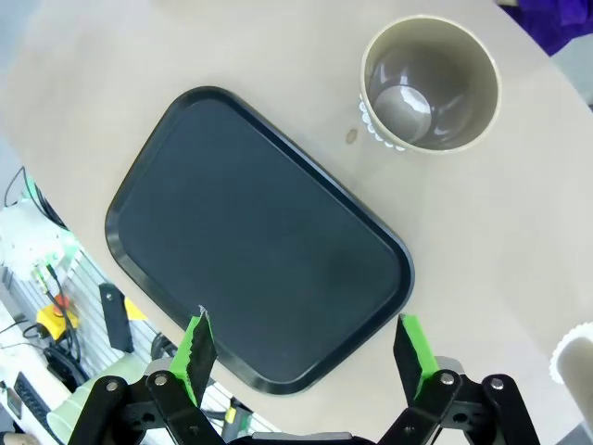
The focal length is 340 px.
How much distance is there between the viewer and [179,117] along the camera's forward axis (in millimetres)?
353

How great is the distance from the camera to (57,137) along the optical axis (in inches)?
15.55

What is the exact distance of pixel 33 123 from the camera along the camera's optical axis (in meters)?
0.401

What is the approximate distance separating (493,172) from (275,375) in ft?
1.157

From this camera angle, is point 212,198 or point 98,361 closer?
point 212,198

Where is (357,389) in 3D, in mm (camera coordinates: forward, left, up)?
(393, -71, -203)

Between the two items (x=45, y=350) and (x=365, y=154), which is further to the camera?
(x=45, y=350)

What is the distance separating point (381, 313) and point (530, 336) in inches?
8.04

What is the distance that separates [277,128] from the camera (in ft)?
1.112

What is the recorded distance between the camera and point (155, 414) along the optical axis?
89mm

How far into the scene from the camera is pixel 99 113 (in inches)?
14.73

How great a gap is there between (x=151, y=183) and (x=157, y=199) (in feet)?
0.072

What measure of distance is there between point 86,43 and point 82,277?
480 millimetres

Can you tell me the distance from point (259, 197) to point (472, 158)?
229mm

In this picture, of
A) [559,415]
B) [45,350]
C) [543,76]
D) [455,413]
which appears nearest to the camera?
[455,413]

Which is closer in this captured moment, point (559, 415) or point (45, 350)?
point (559, 415)

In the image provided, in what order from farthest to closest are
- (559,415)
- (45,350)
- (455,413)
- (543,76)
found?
(45,350)
(559,415)
(543,76)
(455,413)

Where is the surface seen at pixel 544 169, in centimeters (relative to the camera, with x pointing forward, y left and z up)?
(29.7, -26.5, 6.8)

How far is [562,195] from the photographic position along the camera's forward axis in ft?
0.980

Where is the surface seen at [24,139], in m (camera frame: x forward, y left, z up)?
(0.410, 0.464, 0.153)

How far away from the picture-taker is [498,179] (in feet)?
1.023

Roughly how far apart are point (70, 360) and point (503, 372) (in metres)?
0.867

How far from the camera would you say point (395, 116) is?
12.46 inches
